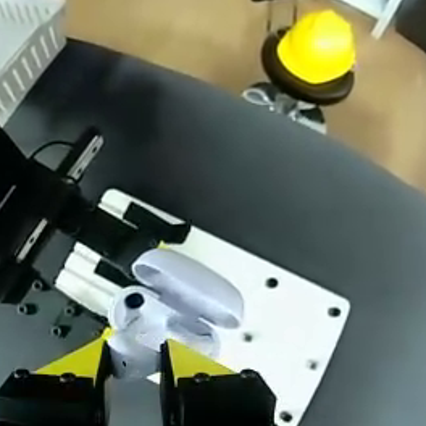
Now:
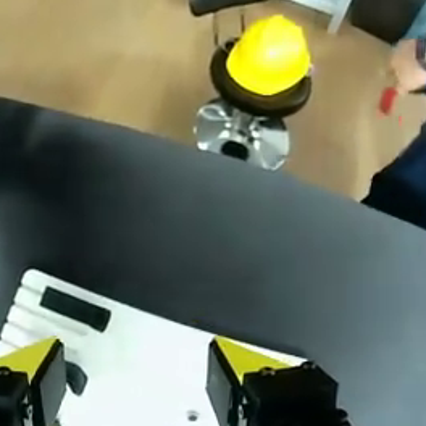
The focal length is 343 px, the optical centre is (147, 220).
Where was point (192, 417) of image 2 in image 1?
[247, 338]
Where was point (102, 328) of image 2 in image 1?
[179, 242]
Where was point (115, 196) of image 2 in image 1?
[192, 136]
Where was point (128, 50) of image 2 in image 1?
[180, 27]
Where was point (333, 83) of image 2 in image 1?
[372, 83]
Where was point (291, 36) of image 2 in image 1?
[341, 31]
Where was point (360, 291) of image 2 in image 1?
[393, 250]
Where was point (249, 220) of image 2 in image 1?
[305, 173]
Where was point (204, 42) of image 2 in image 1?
[255, 29]
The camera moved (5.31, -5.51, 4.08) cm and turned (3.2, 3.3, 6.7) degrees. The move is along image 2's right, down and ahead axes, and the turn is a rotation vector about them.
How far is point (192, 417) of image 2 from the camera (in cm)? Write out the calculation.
In image 1: (247, 338)
Lens distortion: too large to triangulate
Depth ≈ 27.6 cm
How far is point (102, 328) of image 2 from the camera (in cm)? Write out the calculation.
In image 1: (179, 242)
Lens distortion: too large to triangulate
Depth ≈ 27.8 cm
